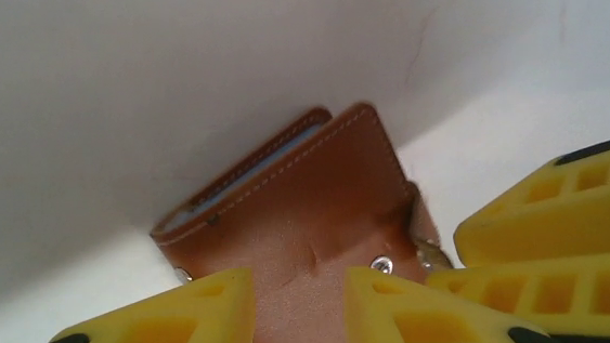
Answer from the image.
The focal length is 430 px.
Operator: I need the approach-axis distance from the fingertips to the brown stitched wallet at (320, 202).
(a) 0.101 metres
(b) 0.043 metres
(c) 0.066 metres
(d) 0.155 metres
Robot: (b) 0.043 metres
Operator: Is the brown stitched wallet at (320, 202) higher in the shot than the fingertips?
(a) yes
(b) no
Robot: (a) yes
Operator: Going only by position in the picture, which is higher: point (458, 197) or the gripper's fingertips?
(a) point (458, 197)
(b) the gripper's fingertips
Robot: (a) point (458, 197)
